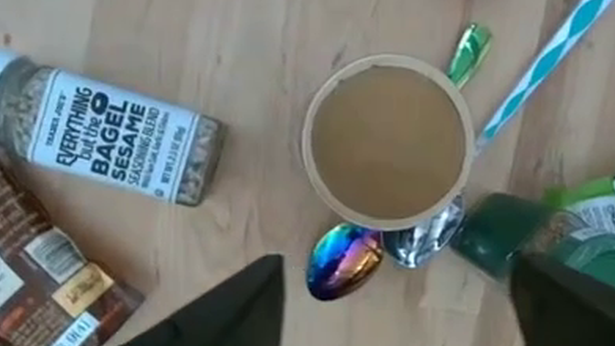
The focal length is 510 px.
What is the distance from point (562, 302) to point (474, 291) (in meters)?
0.212

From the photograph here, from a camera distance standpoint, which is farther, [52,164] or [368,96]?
[52,164]

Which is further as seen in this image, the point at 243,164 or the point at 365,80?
the point at 243,164

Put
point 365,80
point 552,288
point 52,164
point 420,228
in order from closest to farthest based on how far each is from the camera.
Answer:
point 552,288, point 365,80, point 52,164, point 420,228

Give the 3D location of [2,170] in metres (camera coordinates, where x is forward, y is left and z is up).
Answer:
(0.251, 0.143, 0.001)

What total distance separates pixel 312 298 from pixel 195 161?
0.336 ft

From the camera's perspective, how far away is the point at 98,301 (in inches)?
9.59

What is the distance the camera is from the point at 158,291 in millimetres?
270

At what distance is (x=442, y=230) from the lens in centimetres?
26.0

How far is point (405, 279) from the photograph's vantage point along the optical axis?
0.914 ft

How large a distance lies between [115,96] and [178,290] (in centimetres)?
10.7

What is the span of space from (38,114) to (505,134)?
0.225 metres

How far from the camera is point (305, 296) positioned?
27.6 cm

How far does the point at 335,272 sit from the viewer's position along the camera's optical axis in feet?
0.871

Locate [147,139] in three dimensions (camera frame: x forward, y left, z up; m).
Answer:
(0.221, 0.067, 0.014)

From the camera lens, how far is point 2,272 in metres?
0.240

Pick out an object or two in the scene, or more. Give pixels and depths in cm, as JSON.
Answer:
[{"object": "round tan-topped jar", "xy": [386, 139], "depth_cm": 16.0}]

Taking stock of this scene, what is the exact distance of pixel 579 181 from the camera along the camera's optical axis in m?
0.278
